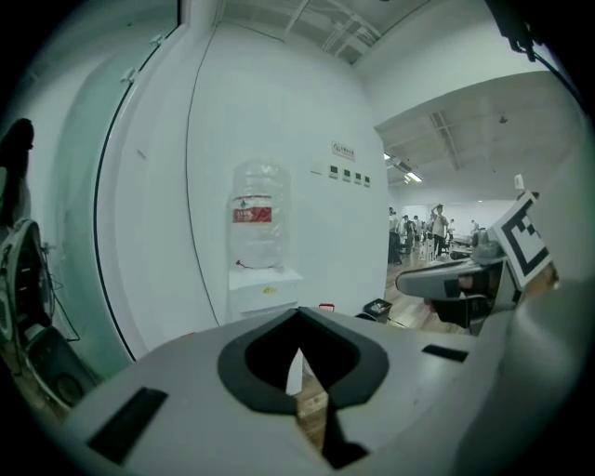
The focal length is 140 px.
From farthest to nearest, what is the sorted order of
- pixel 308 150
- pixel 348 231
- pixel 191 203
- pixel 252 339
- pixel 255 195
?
pixel 348 231 > pixel 308 150 > pixel 191 203 > pixel 255 195 > pixel 252 339

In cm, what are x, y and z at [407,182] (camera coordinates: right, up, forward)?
(412.1, 208.5, 425.8)

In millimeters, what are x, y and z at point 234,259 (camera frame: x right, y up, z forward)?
(-270, -93, 572)

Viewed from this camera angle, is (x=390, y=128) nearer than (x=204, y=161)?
No

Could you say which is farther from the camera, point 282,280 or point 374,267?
point 374,267

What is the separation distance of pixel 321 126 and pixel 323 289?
1206 millimetres

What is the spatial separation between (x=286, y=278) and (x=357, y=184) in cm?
97.0

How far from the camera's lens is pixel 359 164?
1072 millimetres

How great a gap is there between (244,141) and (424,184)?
6312 mm

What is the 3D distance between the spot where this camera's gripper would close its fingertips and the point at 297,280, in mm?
448

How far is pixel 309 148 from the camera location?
83.8 centimetres

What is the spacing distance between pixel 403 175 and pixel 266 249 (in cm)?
543.1

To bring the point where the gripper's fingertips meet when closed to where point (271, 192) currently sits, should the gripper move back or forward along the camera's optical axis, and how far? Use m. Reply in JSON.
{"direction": "forward", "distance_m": 0.397}

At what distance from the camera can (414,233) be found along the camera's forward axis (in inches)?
155.84

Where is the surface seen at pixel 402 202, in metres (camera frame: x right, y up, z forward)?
(4.113, 1.422, 4.688)

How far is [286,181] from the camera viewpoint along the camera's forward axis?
0.553 meters

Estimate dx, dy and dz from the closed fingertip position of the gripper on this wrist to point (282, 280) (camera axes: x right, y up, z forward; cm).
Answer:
(-6.6, -10.7, 40.9)

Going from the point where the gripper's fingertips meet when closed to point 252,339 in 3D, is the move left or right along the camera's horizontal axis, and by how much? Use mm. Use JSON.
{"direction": "left", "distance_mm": 30}

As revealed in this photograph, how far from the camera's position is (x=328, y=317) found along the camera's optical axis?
8.6 centimetres

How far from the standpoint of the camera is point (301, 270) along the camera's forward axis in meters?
0.880

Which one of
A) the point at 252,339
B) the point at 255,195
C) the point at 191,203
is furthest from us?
the point at 191,203

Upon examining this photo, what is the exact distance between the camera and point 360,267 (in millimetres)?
1148

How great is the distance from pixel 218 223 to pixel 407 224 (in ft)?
17.655

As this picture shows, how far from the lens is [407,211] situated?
4604 millimetres

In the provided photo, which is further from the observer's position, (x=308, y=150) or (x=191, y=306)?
(x=308, y=150)

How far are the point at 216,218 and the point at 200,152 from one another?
1.126 ft

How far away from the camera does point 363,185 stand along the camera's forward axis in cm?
110.4
